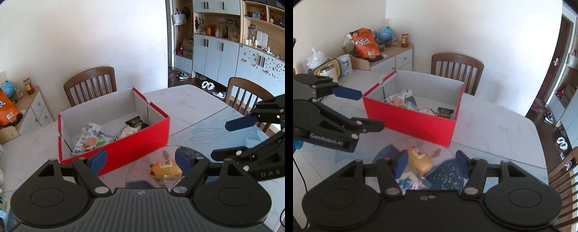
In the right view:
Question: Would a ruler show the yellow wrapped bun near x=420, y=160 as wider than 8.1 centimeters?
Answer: no

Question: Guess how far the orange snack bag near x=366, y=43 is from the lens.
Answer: around 64.6 centimeters

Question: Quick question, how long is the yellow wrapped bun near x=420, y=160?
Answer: around 7.4 centimeters

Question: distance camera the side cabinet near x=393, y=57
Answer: around 90.1 centimeters

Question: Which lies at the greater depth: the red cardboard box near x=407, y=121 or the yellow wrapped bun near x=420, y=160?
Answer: the red cardboard box

